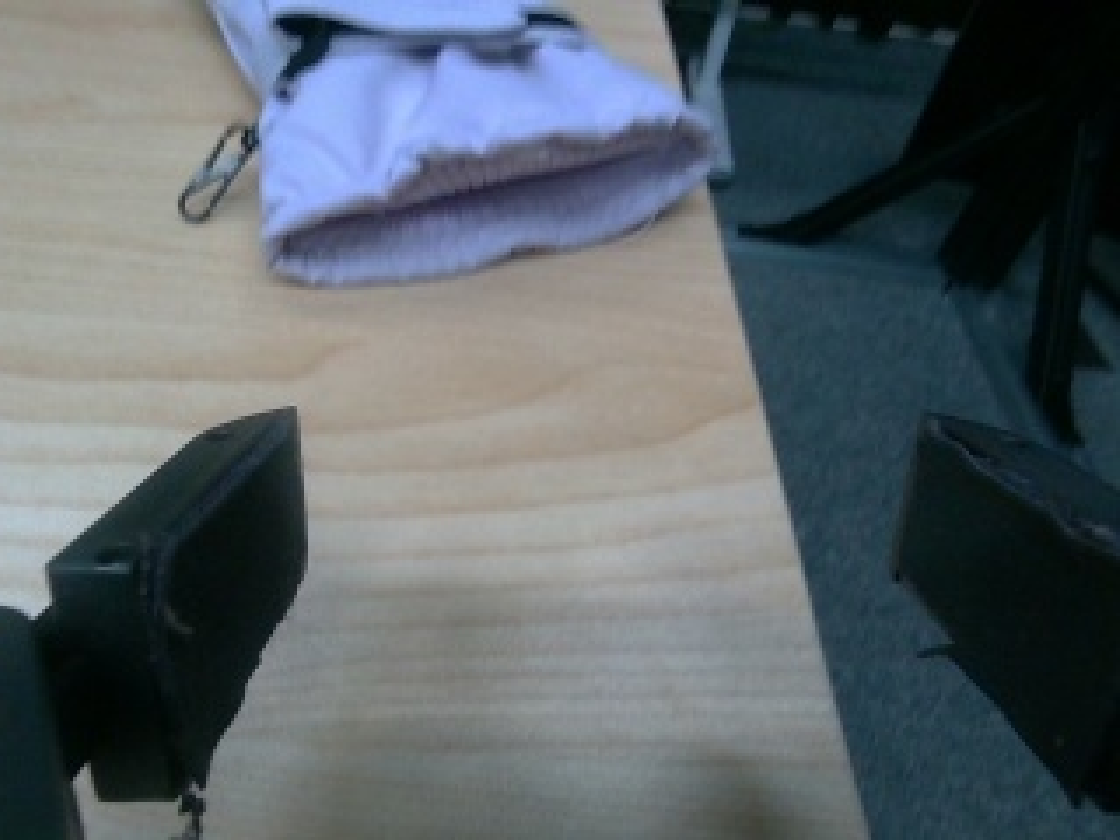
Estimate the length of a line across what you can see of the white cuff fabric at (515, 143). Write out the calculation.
Real span ≈ 11.3 cm
Edge pixels: (260, 143), (712, 143)
Span in the image = 712 - 260 = 452 px
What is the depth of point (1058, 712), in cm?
6.9
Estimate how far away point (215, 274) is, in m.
0.182
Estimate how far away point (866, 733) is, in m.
0.728
